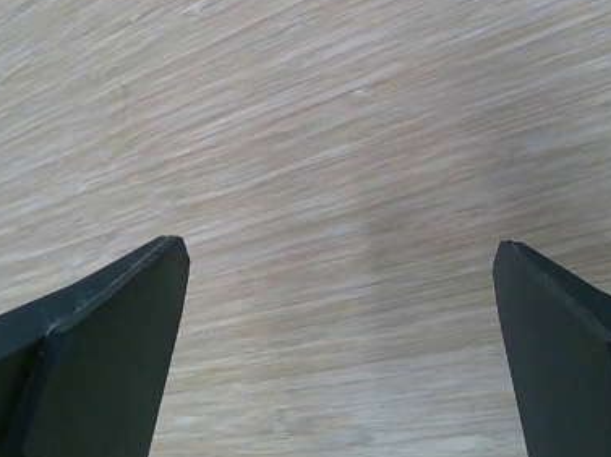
### Tell me the distance from the viewpoint to pixel (545,250).
(A) 54.9 centimeters
(B) 33.0 centimeters
(C) 19.8 centimeters
(D) 11.9 centimeters
(C)

### Estimate how far from the lens pixel (57,123) is.
(A) 50.1 centimeters
(B) 33.1 centimeters
(B)

### Which of pixel (371,25) and pixel (111,414) is the camera farther from?
(A) pixel (111,414)
(B) pixel (371,25)
(B)

### camera to pixel (405,83) distance pls
(A) 22.7 centimeters
(B) 11.5 centimeters
(A)

### Pixel (229,46) — depth?
(A) 27.3 centimeters
(B) 50.3 centimeters
(A)

### What depth does the camera see pixel (459,298) at?
(A) 21.3 centimeters
(B) 14.9 centimeters
(C) 10.5 centimeters
(A)

